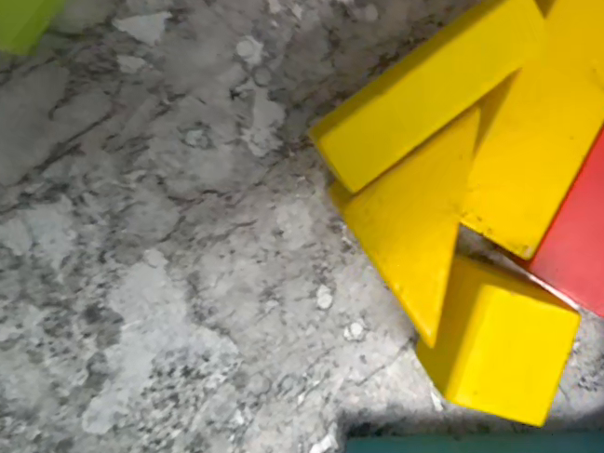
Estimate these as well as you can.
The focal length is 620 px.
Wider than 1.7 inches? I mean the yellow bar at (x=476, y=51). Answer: no
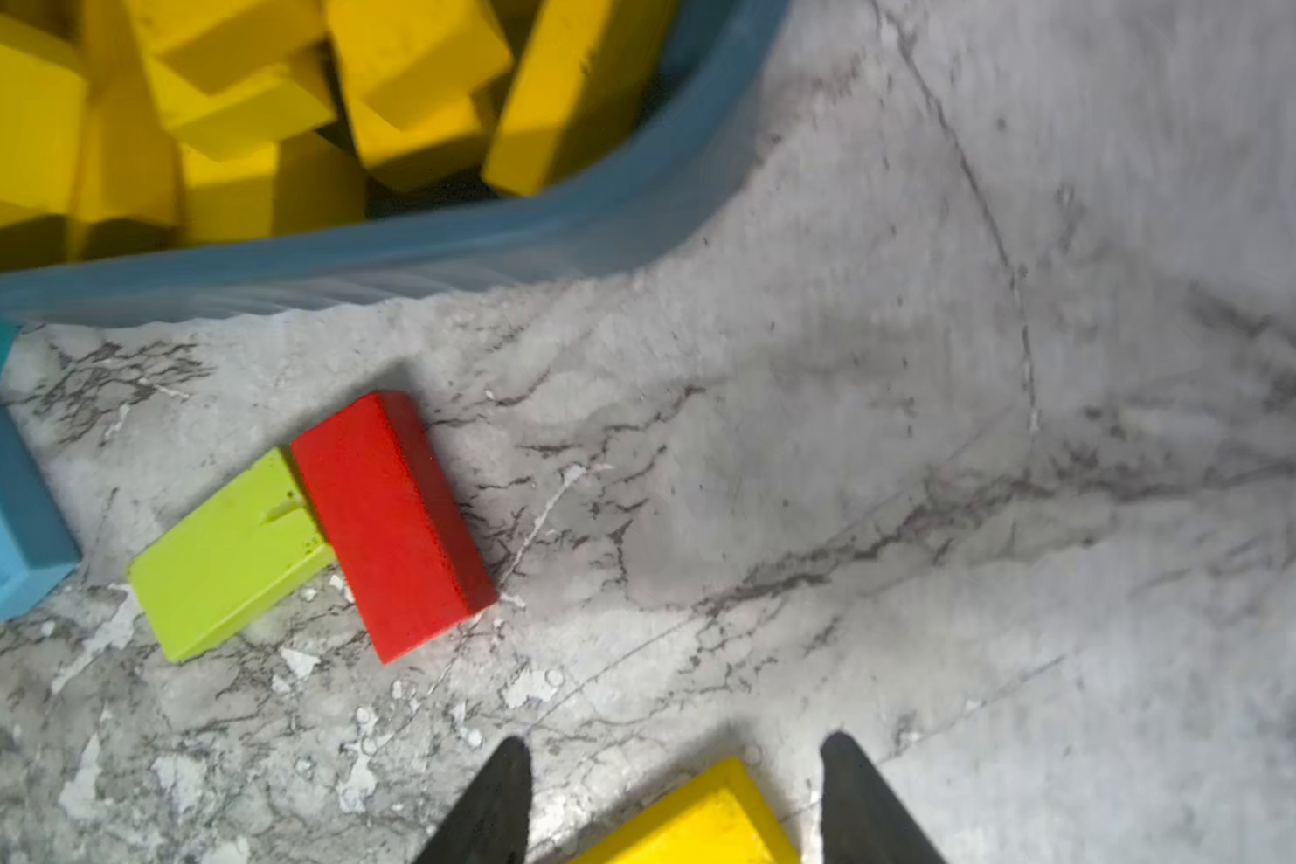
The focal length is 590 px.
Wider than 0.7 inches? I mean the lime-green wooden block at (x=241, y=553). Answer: yes
